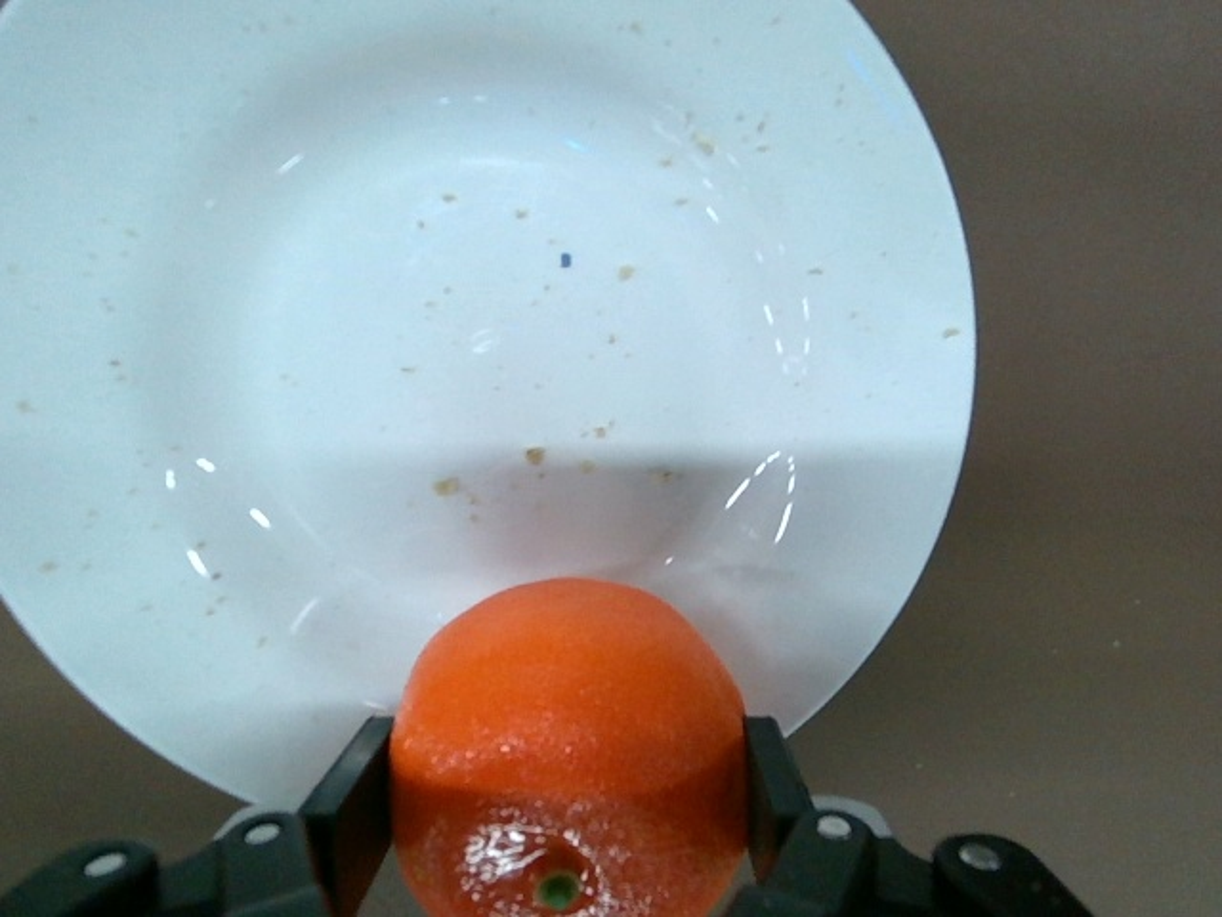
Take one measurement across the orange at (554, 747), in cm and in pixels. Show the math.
True size: about 6.6 cm
Edge pixels: (392, 747), (743, 747)
Size in the image = 743 - 392 = 351 px
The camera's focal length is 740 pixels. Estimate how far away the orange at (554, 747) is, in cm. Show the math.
Depth = focal length * true size / size in the image = 740 * 6.6 / 351 = 13.9 cm
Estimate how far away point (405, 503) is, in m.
0.194
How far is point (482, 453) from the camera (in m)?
0.194
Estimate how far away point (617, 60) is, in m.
0.163
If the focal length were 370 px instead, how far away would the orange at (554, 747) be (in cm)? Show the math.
Depth = focal length * true size / size in the image = 370 * 6.6 / 351 = 7.0 cm
